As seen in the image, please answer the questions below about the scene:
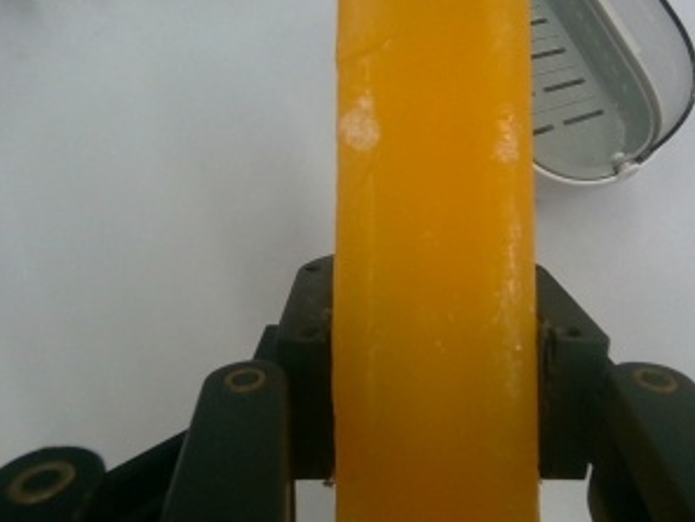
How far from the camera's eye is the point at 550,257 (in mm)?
227

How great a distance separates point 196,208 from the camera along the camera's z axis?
231mm

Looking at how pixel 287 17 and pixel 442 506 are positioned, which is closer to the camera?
pixel 442 506

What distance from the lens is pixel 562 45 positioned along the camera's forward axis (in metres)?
0.213

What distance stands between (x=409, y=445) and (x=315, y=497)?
0.159 metres

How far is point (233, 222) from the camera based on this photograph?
23.0cm

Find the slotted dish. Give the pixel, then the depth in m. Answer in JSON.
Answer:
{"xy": [604, 85], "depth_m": 0.205}

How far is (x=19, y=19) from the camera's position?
251mm

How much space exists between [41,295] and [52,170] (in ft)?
0.185

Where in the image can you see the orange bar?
[433, 269]

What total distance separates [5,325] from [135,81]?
0.122 m

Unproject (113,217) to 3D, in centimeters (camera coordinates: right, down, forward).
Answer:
(-10.2, -1.9, 23.0)

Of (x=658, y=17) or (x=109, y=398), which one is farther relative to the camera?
(x=109, y=398)

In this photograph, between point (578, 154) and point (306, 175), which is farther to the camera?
point (306, 175)

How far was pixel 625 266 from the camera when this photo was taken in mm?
226

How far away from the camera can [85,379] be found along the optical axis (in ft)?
0.703

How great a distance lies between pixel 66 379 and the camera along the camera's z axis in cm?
21.4

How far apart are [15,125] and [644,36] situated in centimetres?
27.0

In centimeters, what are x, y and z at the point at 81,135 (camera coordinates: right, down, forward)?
(-12.1, -5.7, 23.9)
